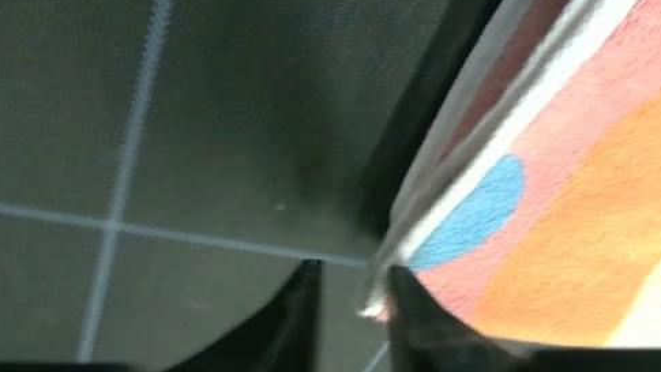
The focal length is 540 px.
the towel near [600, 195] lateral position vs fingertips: 70 mm to the right
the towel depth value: 151 mm
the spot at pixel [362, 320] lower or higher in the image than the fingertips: lower
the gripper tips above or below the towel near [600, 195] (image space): below
